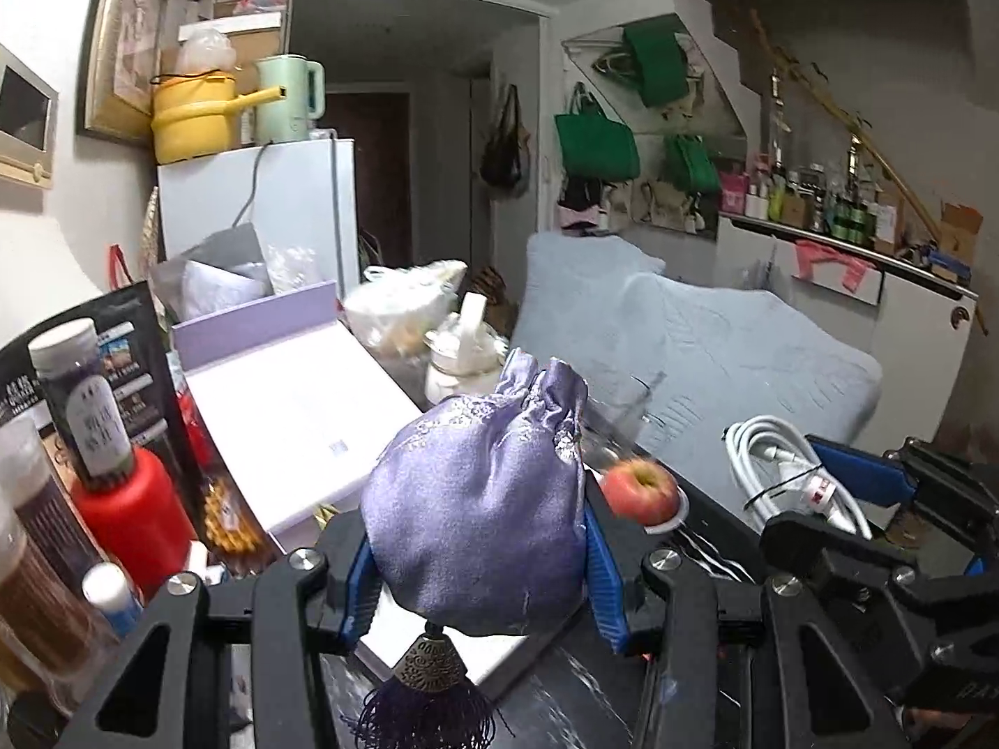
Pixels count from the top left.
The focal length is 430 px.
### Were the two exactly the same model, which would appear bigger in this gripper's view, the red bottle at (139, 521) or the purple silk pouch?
The purple silk pouch.

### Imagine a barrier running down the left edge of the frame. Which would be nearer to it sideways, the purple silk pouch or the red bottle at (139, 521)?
The red bottle.

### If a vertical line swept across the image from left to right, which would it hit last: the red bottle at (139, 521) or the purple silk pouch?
The purple silk pouch.

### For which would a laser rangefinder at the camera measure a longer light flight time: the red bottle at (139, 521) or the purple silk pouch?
The red bottle.

